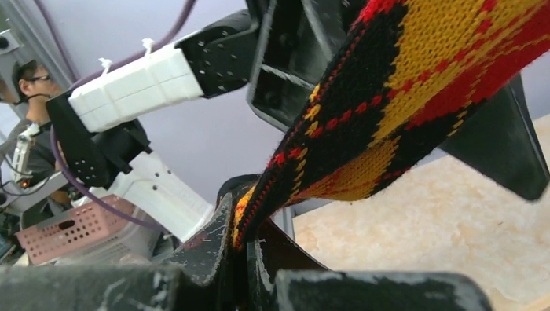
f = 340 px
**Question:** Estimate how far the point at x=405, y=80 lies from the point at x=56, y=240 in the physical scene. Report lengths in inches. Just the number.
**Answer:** 32.0

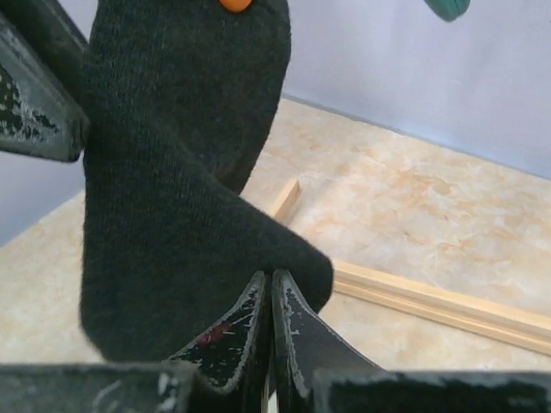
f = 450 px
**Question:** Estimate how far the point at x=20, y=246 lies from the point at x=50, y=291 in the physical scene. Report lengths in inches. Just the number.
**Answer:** 4.5

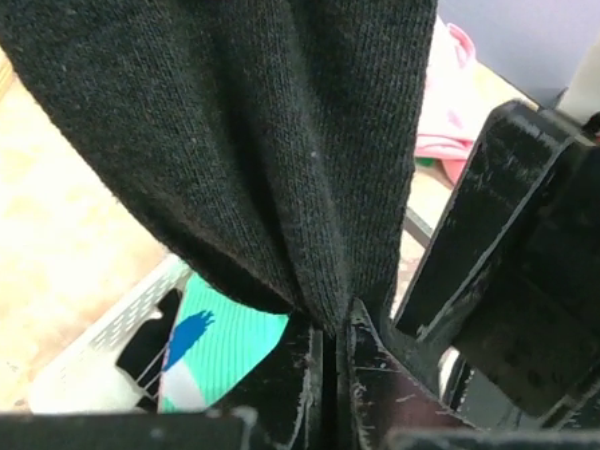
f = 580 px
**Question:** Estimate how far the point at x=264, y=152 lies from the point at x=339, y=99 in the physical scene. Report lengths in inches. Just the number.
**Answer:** 0.6

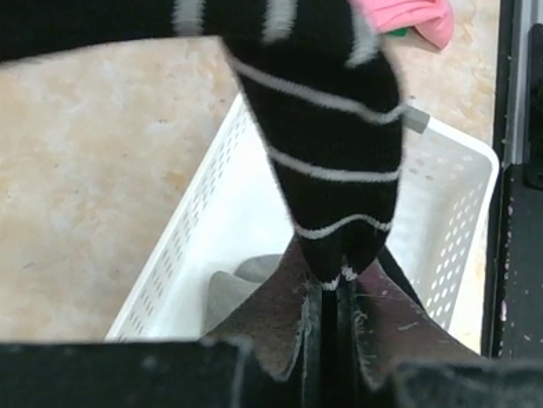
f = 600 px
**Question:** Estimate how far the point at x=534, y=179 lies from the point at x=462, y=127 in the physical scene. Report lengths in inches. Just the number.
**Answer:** 3.3

